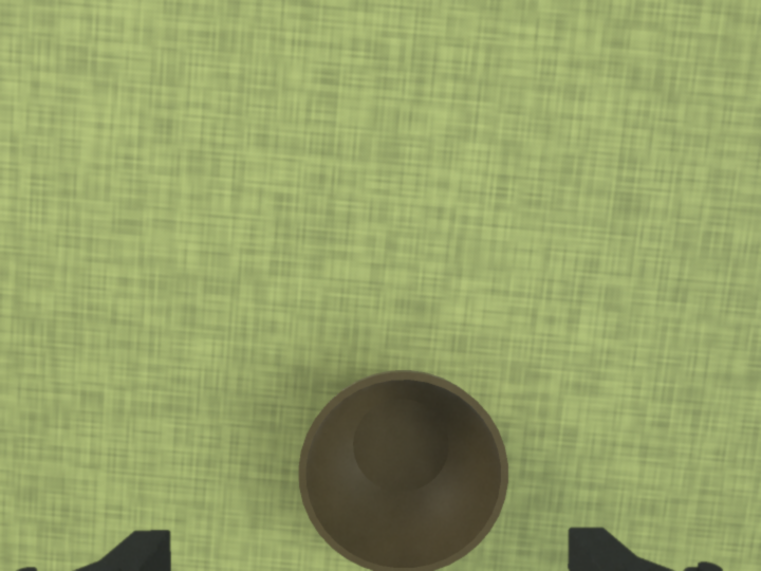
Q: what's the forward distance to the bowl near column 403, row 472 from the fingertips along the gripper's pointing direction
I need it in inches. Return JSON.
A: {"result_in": 4.6}
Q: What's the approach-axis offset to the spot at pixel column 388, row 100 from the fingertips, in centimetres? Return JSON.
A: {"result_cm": 11.1}
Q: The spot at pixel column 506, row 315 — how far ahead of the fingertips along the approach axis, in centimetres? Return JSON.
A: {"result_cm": 11.5}
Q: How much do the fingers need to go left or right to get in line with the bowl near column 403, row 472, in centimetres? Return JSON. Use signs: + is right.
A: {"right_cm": 1.5}
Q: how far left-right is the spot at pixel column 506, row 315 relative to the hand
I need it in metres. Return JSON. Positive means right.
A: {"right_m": 0.062}
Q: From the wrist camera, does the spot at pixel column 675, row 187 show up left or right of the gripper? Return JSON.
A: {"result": "right"}
